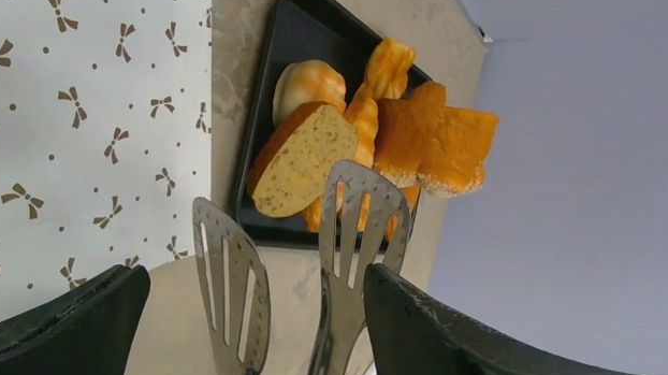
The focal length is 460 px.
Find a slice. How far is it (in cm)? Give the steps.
Pixel: (313, 141)
Opposite edges: (257, 210), (340, 113)
Apparent size = sqrt((340 - 257)**2 + (210 - 113)**2) = 128 px
Physical size ~ 11.0 cm
Depth = focal length * physical size / apparent size = 460 * 11.0 / 128 = 39.5 cm
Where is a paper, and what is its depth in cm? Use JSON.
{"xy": [12, 53], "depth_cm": 17.8}
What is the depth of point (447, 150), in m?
0.437
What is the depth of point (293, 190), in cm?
41.9
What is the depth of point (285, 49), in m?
0.428
